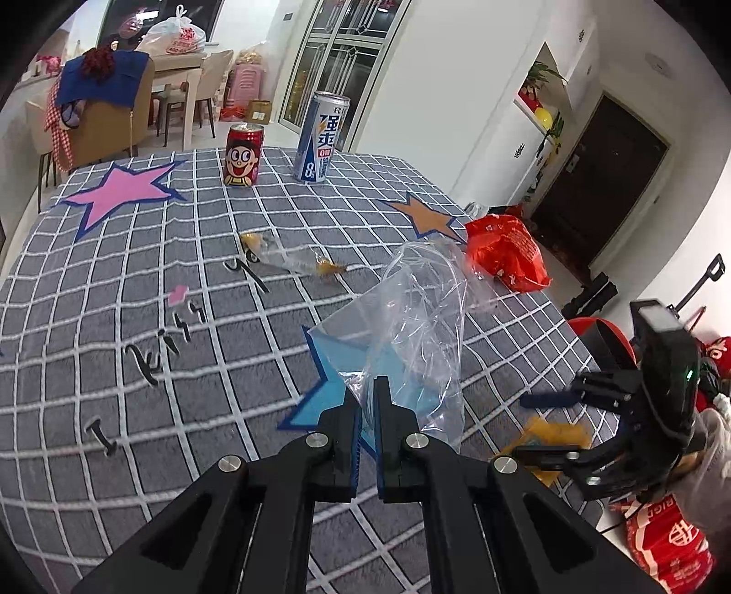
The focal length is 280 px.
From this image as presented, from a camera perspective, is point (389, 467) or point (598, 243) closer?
point (389, 467)

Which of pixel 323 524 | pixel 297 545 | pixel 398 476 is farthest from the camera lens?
pixel 323 524

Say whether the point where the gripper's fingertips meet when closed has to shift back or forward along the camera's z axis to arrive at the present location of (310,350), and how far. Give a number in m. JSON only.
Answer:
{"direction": "forward", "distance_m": 0.084}

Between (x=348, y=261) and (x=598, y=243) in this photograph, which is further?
(x=598, y=243)

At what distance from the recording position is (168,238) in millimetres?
236

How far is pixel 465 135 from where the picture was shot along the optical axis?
1.26 m

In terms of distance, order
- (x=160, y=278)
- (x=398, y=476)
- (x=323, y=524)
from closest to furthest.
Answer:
(x=398, y=476) < (x=323, y=524) < (x=160, y=278)

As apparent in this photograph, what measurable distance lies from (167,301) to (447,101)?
168.3 cm

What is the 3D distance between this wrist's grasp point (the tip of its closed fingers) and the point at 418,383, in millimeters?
40

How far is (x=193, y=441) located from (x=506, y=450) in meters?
0.22

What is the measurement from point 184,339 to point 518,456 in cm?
26.0

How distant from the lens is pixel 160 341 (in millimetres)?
170

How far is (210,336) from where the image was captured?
0.624 ft

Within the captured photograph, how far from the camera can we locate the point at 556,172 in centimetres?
242.3

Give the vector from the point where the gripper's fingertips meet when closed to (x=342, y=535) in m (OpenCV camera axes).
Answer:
(-0.015, 0.099, 0.001)

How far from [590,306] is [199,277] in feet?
6.92

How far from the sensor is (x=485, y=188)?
1.63 m

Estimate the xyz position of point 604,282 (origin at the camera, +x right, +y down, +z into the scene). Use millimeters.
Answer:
(1558, -207, 1376)

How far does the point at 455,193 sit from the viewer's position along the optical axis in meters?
1.47

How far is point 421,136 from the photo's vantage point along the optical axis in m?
1.44

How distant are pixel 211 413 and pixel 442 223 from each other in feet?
1.43

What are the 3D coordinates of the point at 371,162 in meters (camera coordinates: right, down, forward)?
(0.007, -0.325, 0.550)

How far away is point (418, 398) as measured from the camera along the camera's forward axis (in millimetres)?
154

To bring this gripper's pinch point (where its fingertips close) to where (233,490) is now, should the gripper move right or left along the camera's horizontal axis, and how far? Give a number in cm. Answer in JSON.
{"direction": "left", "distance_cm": 3.3}

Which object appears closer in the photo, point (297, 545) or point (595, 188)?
point (297, 545)

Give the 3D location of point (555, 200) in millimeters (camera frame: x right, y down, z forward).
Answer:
(2221, -1342, 2622)

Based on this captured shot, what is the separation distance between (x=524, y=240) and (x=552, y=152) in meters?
2.96
